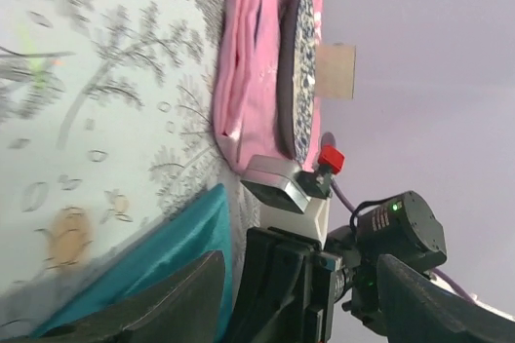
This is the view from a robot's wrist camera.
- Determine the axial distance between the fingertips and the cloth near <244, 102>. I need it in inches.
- 5.1 inches
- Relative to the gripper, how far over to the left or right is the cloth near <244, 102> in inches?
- Left by 1.5 inches
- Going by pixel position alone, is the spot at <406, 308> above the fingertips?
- No
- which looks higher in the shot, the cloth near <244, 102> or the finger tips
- The cloth near <244, 102>
